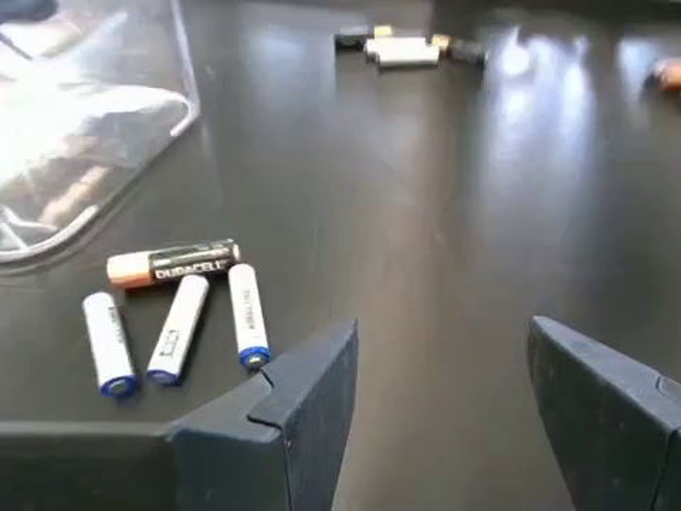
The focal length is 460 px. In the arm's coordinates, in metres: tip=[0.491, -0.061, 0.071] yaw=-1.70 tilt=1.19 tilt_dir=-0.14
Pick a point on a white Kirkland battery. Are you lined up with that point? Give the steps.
White Kirkland battery: at (253, 352)
Spot straight below the gripper: (430, 451)
Error right in the picture: about -0.063 m
Error up in the picture: about 0.031 m
Picture right, in the arm's axes = (cos(yaw), sin(yaw)) = (cos(-1.70), sin(-1.70)) = (-0.129, -0.992)
Picture up, in the arm's axes = (-sin(yaw), cos(yaw)) = (0.992, -0.129)
Move = error right * picture right + error up * picture up = -0.063 * (-0.129, -0.992) + 0.031 * (0.992, -0.129) = (0.039, 0.058) m
New position = tip + move = (0.491, -0.061) + (0.039, 0.058) = (0.530, -0.003) m
Distance to move = sqrt(0.039^2 + 0.058^2) = 0.070 m
Lined up (within 0.02 m)? 0.070 >= 0.02, so no
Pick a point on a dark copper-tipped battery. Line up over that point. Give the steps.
Dark copper-tipped battery: at (152, 267)
Spot straight below the gripper: (430, 451)
Error right in the picture: about -0.109 m
Error up in the picture: about 0.066 m
Picture right, in the arm's axes = (cos(yaw), sin(yaw)) = (cos(-1.70), sin(-1.70)) = (-0.129, -0.992)
Picture up, in the arm's axes = (-sin(yaw), cos(yaw)) = (0.992, -0.129)
Move = error right * picture right + error up * picture up = -0.109 * (-0.129, -0.992) + 0.066 * (0.992, -0.129) = (0.080, 0.100) m
New position = tip + move = (0.491, -0.061) + (0.080, 0.100) = (0.571, 0.039) m
Distance to move = sqrt(0.080^2 + 0.100^2) = 0.128 m
Lined up already (within 0.02 m)? 0.128 >= 0.02, so no
